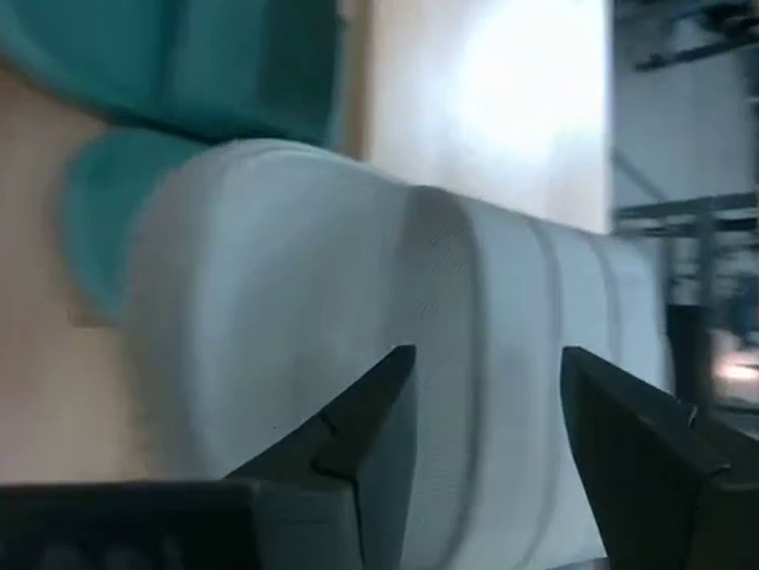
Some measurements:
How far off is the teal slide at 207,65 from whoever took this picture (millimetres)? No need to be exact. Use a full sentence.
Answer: In camera coordinates, the teal slide at 207,65 has a depth of 218 mm.
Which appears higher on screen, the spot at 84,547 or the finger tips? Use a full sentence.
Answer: The finger tips are higher in the picture.
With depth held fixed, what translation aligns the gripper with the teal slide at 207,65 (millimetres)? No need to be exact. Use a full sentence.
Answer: The planar move that aligns the end effector with the teal slide at 207,65 is 114 mm to the left and 62 mm up.
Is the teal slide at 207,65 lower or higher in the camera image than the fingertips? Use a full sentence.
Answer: In the camera image, the teal slide at 207,65 appears higher than the fingertips.
